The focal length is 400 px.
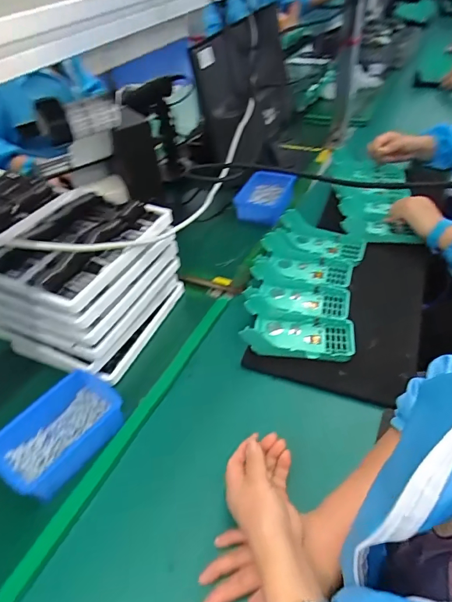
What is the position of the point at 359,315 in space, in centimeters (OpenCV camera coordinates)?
(29.0, 3.2, 86.8)

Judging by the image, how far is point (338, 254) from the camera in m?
0.770

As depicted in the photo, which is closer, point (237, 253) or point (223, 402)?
point (223, 402)

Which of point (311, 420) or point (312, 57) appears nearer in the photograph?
point (311, 420)

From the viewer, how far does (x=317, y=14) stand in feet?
3.386

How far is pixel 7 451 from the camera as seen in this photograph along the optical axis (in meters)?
0.505

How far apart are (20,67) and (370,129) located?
3.867 ft

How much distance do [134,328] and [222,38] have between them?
2.011 feet

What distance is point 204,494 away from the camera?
1.834 ft

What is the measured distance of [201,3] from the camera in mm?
487

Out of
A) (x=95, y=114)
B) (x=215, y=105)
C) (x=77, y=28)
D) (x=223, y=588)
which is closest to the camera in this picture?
(x=77, y=28)

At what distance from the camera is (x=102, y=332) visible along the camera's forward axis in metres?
0.539

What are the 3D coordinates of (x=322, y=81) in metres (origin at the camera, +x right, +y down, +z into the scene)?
(0.326, -0.737, 1.338)

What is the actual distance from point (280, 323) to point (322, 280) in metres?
0.134

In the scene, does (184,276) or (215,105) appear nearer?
(184,276)

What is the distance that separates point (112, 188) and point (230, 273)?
318mm

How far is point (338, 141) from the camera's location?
1126 mm

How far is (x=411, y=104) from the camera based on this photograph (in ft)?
4.603

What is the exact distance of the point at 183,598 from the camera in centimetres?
50.1

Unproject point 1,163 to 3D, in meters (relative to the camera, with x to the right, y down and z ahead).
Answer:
(-0.624, -0.383, 1.106)

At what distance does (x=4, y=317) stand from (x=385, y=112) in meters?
1.312

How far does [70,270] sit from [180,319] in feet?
0.776

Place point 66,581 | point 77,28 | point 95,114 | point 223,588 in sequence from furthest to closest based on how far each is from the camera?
point 95,114, point 66,581, point 223,588, point 77,28
